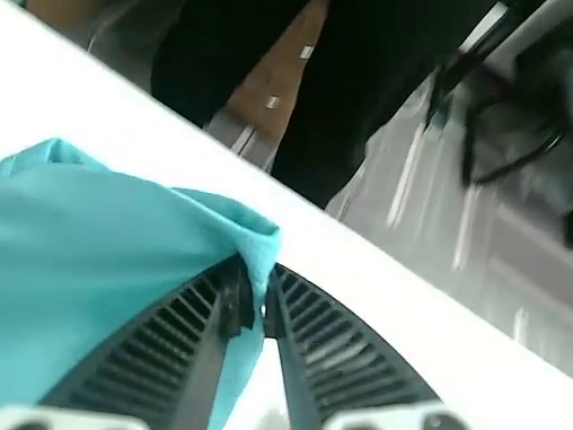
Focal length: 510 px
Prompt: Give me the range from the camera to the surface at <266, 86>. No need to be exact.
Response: 1.21m

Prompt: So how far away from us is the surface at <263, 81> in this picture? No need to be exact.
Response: 1.20m

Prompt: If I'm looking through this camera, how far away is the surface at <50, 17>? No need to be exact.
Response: 1.16m

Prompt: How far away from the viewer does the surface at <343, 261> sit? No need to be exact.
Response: 0.39m

